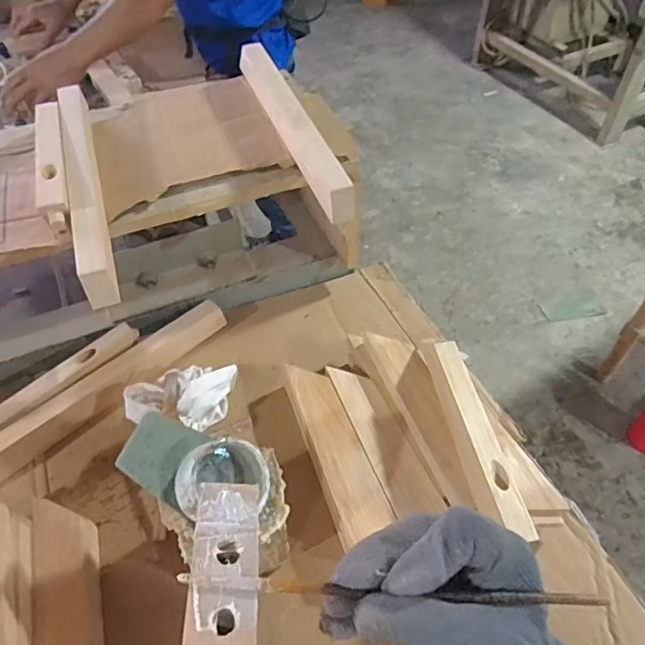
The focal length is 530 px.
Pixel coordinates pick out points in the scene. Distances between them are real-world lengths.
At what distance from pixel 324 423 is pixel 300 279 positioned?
0.321 metres

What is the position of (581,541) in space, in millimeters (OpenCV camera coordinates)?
(321, 272, 662)

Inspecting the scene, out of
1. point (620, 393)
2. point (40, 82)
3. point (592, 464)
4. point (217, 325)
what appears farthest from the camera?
point (620, 393)

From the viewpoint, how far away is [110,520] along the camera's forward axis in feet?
2.280

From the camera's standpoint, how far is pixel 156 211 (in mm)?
695

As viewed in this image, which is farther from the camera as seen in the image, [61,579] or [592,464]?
[592,464]

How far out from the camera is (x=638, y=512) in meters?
1.430

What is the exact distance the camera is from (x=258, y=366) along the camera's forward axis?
0.859 m

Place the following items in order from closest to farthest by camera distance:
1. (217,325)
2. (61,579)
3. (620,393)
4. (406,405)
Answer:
(61,579)
(406,405)
(217,325)
(620,393)

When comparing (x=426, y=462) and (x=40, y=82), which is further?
(x=40, y=82)

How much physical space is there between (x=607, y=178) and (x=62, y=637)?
8.633 feet

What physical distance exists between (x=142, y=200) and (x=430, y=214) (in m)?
1.834

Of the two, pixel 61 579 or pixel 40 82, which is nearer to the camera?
pixel 61 579

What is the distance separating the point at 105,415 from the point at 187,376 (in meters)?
0.151

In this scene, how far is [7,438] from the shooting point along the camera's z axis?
71.4cm

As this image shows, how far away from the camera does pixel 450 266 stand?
2.067 meters

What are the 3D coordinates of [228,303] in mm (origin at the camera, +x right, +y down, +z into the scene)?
(-160, -32, 908)

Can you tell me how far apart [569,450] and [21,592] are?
1425 mm

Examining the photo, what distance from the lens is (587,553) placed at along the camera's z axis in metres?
0.653

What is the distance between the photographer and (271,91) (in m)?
0.772

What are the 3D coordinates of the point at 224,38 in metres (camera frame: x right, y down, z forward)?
(-0.249, -0.721, 1.355)

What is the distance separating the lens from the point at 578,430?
1.601m

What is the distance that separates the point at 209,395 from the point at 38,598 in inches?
11.81
